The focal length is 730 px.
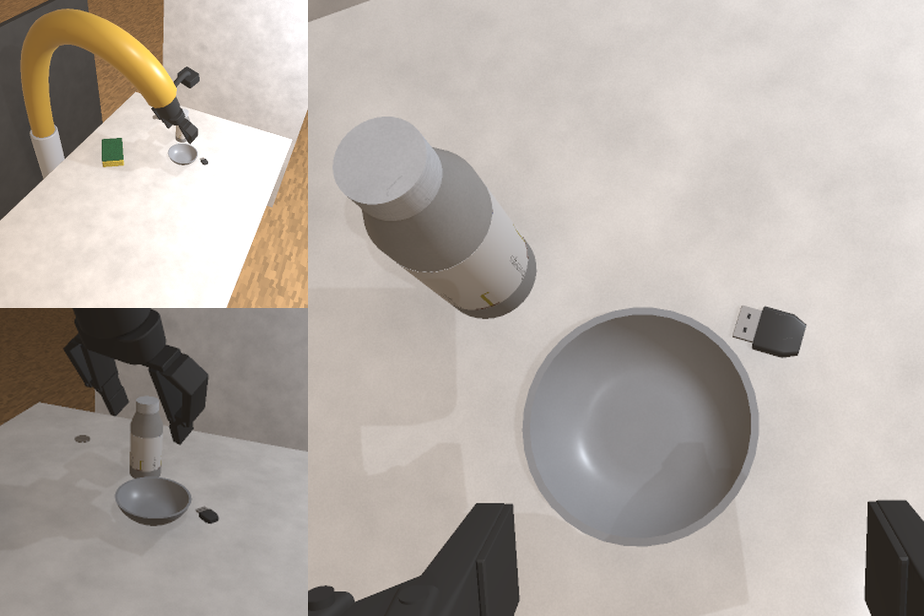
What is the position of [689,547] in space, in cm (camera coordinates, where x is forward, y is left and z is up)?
(28.8, -2.9, -9.5)

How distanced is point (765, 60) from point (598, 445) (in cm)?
19.6

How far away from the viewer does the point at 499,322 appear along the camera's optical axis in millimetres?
326

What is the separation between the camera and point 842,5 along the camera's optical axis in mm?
345

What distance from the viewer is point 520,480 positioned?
1.002 feet

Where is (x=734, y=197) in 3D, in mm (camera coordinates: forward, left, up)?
(326, -54, 50)

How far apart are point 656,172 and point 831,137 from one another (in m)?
0.082

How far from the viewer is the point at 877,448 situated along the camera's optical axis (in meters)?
0.287

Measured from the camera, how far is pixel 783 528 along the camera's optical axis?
0.285m

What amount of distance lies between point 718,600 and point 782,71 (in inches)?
9.31

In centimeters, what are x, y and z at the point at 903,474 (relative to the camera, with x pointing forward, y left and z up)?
(28.3, -11.5, -6.6)

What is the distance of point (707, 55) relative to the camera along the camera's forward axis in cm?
34.8

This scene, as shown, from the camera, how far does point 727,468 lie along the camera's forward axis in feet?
0.913

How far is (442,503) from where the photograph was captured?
12.11 inches

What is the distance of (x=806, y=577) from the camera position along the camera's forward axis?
278 mm

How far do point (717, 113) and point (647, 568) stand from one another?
20.4 cm

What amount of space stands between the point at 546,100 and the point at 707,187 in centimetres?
9.1

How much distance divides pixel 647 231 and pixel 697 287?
0.035 meters
